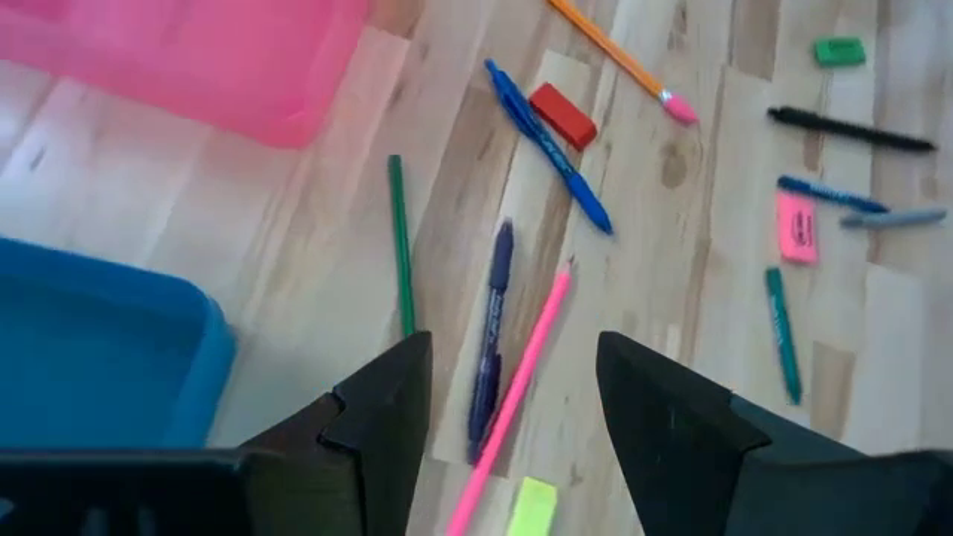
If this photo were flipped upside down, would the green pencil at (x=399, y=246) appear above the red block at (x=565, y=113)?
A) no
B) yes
B)
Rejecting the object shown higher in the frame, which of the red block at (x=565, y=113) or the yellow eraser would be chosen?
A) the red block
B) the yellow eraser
B)
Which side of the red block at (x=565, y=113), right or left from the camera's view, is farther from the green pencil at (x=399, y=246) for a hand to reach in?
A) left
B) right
B)
